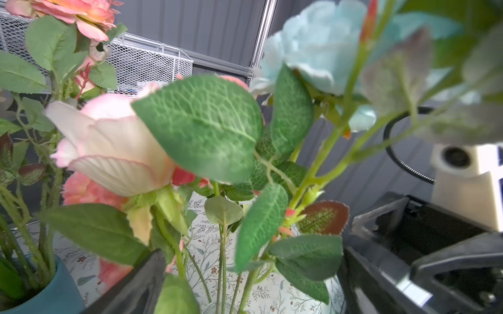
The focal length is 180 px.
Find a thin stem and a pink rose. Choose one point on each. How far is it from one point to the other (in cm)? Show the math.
Thin stem: pixel (198, 269), depth ~ 46.1 cm
Pink rose: pixel (109, 147), depth ~ 8.0 cm
Offset across the image ~ 29.0 cm
Depth offset = 46.1 - 8.0 = 38.1 cm
Straight-line distance = sqrt(offset across the image**2 + depth offset**2) = sqrt(29.0**2 + 38.1**2) = 47.9 cm
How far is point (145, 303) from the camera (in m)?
0.079
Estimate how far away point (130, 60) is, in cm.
44.5
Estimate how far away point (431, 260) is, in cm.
13.2
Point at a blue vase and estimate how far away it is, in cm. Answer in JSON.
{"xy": [60, 299], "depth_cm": 22.7}
